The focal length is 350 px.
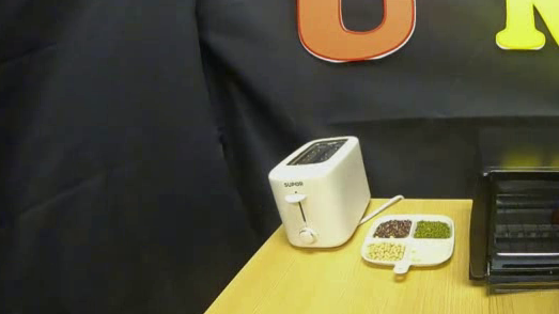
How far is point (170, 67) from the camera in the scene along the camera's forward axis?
2.360ft

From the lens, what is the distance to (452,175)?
662 mm

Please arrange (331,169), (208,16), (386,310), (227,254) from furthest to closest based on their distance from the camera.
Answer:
1. (227,254)
2. (208,16)
3. (331,169)
4. (386,310)

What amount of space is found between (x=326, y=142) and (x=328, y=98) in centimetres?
11.9

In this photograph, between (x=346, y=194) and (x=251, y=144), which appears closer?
(x=346, y=194)

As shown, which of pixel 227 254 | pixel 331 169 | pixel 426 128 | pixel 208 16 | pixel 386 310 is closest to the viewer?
pixel 386 310

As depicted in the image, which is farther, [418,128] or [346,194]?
[418,128]

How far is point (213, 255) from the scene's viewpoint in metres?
0.835

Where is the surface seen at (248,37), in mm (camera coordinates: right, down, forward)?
(-95, -305, 755)

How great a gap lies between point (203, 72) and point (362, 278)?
62.3 cm

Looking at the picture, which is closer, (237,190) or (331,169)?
(331,169)

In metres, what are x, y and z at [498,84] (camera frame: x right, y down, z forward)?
(0.423, -0.182, 0.573)

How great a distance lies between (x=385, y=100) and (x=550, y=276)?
0.506 m

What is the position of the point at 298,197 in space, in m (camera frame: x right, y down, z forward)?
(0.030, 0.072, 0.550)

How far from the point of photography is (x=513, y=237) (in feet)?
1.232

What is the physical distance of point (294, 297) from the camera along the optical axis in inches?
18.64

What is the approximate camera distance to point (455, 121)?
62.7cm

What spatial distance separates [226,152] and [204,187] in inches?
4.44

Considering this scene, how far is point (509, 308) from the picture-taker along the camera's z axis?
0.310 meters

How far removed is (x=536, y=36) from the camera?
1.692 feet

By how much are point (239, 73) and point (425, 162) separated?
48.8 centimetres

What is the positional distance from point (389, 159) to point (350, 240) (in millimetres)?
242

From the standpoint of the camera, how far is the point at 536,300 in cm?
30.0
